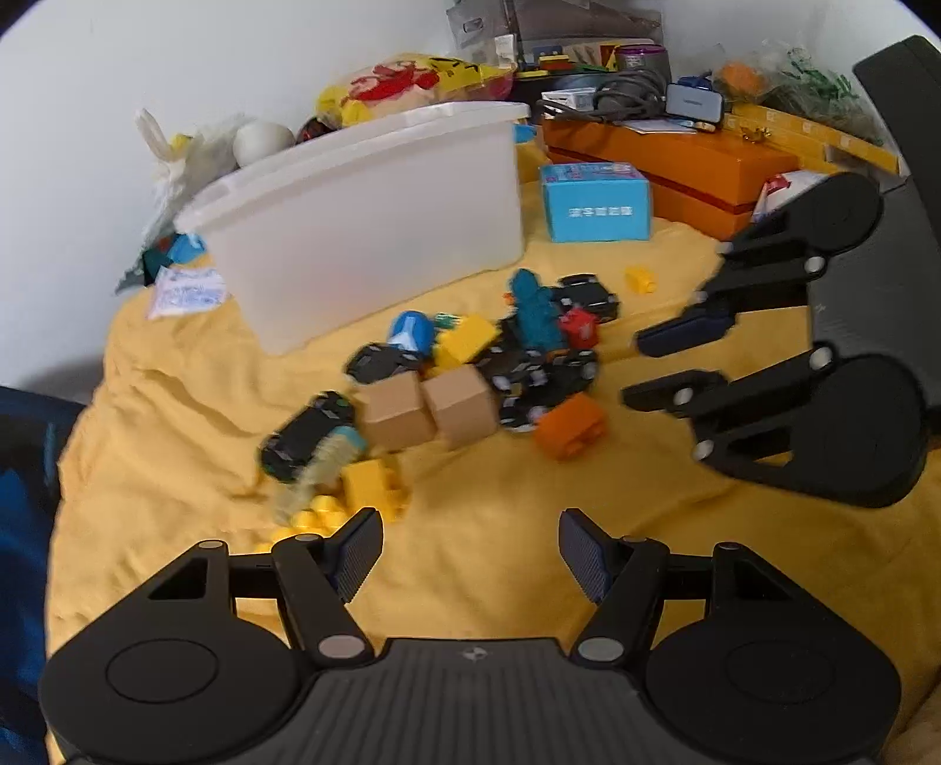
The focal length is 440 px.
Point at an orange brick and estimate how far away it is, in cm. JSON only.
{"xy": [569, 425], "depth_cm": 20.9}
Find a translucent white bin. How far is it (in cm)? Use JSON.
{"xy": [377, 218], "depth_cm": 28.3}
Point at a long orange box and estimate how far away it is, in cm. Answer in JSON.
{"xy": [665, 162], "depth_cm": 35.0}
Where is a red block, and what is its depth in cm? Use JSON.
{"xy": [580, 328], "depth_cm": 25.2}
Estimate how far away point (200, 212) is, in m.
0.218
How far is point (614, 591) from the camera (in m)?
0.076
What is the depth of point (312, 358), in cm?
30.8
